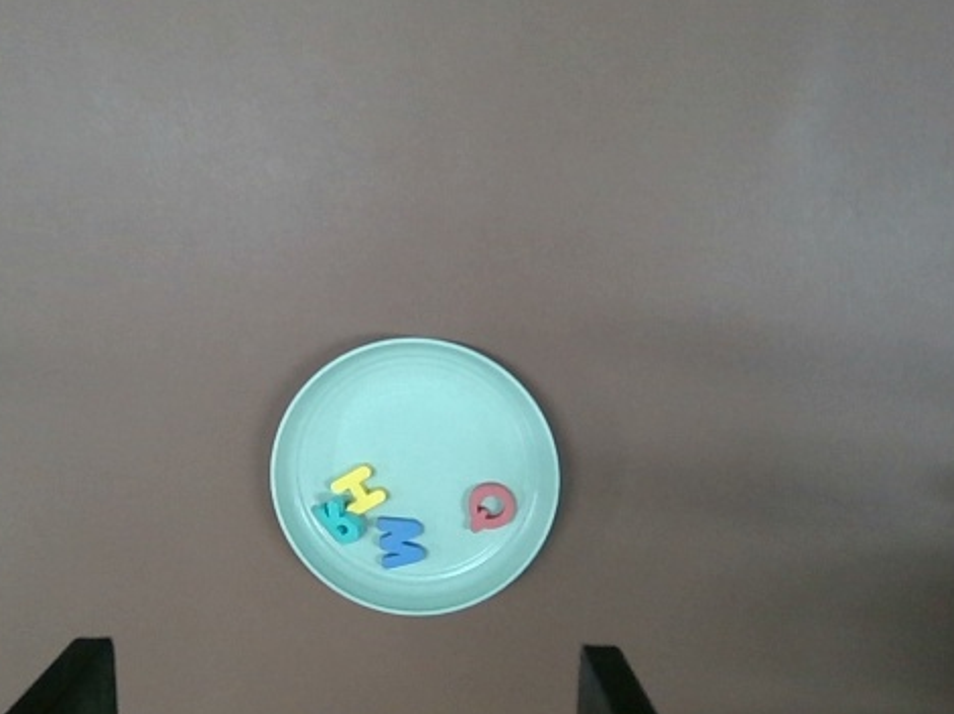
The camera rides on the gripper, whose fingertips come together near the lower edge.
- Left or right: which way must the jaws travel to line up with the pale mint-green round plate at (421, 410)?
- right
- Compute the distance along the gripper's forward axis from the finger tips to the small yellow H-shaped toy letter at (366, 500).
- 0.398 m
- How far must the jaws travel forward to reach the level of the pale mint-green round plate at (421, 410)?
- 0.396 m
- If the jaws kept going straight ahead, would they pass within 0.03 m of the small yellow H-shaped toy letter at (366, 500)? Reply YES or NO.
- NO
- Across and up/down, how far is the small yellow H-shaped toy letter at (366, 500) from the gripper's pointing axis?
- left: 0.013 m, down: 0.053 m
